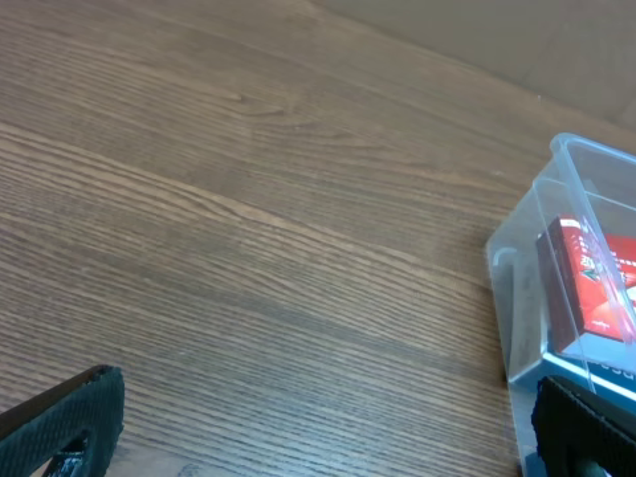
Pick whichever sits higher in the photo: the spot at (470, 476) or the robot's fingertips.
The robot's fingertips
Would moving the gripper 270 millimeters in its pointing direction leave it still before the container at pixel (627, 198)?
No
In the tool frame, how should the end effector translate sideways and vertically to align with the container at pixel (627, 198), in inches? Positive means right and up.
+8.4, -1.4
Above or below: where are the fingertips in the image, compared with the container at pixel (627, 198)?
Below
